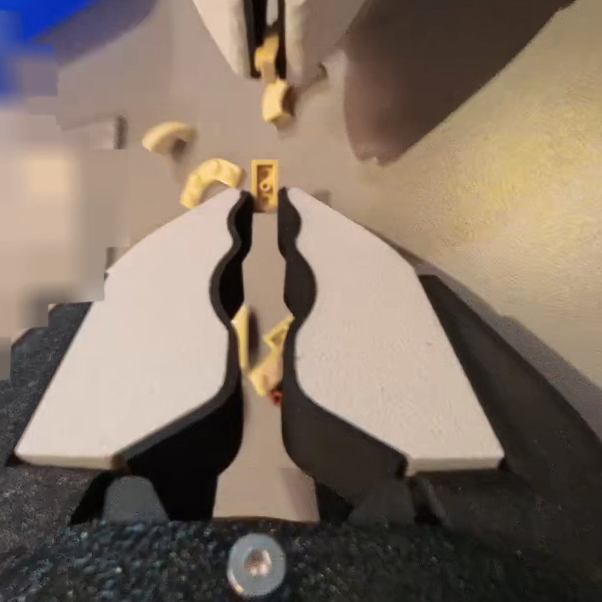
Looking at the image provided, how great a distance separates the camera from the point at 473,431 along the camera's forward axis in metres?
0.071

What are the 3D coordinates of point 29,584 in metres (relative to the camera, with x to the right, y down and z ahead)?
(-0.027, 0.027, 0.050)

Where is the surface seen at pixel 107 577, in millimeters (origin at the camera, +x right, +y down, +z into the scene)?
(-20, 27, 51)

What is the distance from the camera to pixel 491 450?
70 millimetres

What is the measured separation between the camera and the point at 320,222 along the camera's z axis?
109mm

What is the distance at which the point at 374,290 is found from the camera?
93 mm

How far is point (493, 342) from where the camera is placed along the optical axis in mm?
85

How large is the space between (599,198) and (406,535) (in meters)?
0.099

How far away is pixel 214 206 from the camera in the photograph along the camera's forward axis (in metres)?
0.112

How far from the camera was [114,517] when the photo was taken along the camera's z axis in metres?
0.059

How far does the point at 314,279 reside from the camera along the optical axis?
0.307ft
